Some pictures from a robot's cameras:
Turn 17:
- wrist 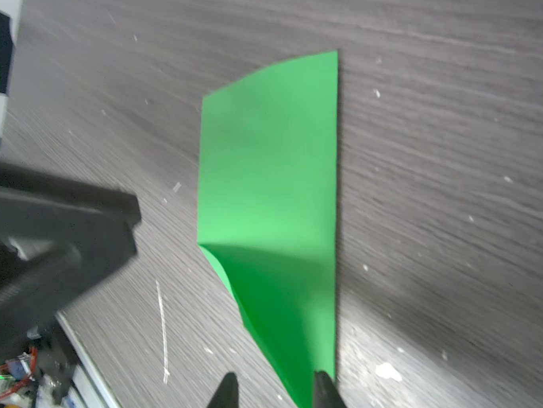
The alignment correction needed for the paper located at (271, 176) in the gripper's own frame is 0.002 m left and 0.041 m up.
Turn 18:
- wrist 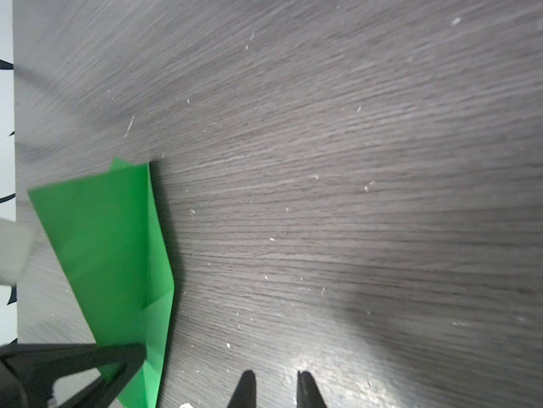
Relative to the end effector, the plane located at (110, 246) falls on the left.
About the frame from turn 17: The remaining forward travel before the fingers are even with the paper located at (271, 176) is 0.101 m.
